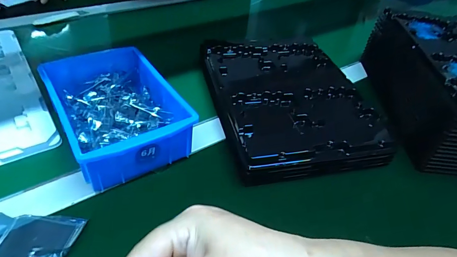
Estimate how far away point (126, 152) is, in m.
0.372
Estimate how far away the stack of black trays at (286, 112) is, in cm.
47.8
